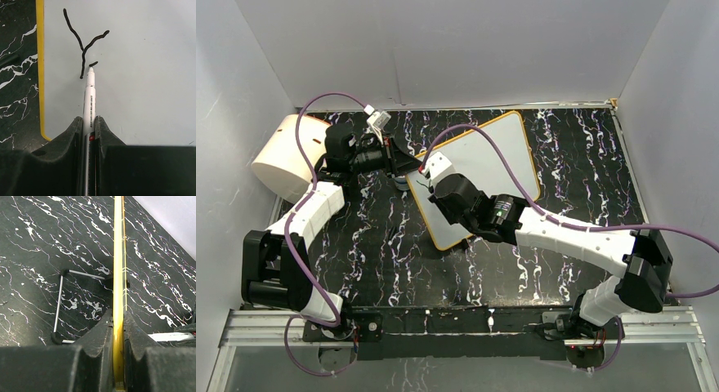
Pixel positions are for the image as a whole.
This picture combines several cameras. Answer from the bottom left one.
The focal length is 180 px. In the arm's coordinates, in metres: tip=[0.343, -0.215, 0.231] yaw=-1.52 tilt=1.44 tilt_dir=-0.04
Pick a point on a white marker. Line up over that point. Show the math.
White marker: pixel (182, 336)
Where the gripper would land: (45, 357)
Gap right in the picture ≈ 0.103 m
Gap up in the picture ≈ 0.003 m
Picture right, in the arm's axes = (cos(yaw), sin(yaw)) = (cos(-1.52), sin(-1.52)) = (0.051, -0.999)
Picture up, in the arm's axes = (-sin(yaw), cos(yaw)) = (0.999, 0.051)
Move = gap right × picture right + gap up × picture up = 0.103 × (0.051, -0.999) + 0.003 × (0.999, 0.051) = (0.008, -0.103) m
New position = tip + move = (0.343, -0.215) + (0.008, -0.103) = (0.351, -0.318) m
Distance to move = √(0.008² + (-0.103)²) = 0.103 m
Lined up before moving (within 0.02 m)? 0.103 ≥ 0.02, so no
